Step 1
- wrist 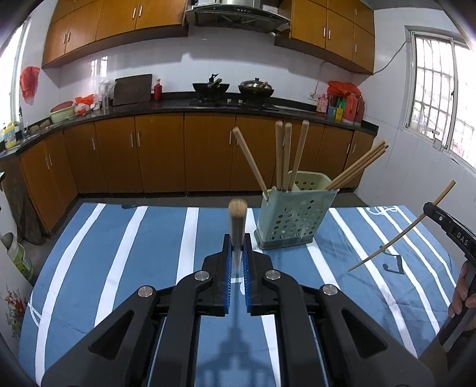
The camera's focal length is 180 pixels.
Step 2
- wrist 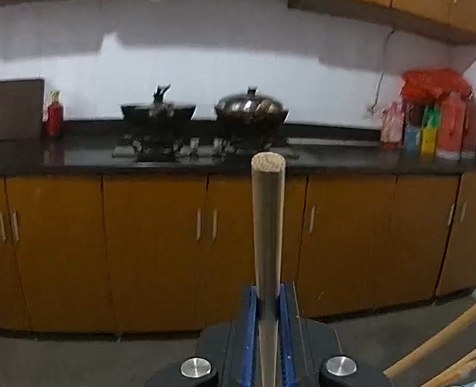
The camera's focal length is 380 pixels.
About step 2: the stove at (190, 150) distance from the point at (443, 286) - 1.48m
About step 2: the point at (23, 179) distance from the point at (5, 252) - 0.32m
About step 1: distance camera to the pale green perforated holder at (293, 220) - 0.33m
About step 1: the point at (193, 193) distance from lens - 1.64m
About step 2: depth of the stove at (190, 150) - 1.47m
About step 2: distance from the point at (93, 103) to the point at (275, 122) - 0.90m
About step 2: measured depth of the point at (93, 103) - 1.73m
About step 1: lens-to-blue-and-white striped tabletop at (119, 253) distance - 0.30m
